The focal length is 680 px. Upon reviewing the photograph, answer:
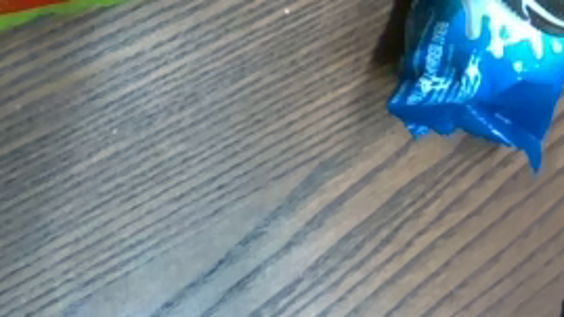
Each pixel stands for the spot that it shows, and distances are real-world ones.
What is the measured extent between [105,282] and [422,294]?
0.348ft

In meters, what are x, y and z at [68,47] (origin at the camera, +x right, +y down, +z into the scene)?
(-0.057, -0.029, 0.173)

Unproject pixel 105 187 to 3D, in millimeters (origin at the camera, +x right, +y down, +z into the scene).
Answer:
(-49, 8, 187)

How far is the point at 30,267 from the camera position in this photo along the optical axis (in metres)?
0.183

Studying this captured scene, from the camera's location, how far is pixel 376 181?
0.222 m

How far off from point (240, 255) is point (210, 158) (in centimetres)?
3.2

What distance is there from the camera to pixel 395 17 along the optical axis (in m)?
0.211

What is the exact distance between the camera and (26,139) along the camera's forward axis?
0.573 feet

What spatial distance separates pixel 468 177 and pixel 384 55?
0.173 ft

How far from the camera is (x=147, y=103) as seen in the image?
0.186m

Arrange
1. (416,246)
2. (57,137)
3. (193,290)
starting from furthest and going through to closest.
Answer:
(416,246), (193,290), (57,137)

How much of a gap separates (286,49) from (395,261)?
0.080 meters

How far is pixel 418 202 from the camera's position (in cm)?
23.0

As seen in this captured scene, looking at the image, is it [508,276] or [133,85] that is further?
[508,276]

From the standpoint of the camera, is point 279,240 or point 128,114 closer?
point 128,114

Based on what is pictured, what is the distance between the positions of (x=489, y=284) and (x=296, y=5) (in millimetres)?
120

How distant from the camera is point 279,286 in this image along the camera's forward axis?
21.7 cm

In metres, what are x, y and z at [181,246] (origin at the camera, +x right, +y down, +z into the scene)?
(-0.030, 0.025, 0.200)

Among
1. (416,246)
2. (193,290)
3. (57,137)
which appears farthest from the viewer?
(416,246)

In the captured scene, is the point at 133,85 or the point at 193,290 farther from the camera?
the point at 193,290

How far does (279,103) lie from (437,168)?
2.38 inches

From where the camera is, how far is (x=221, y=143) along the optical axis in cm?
19.8

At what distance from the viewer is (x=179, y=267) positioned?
202 millimetres
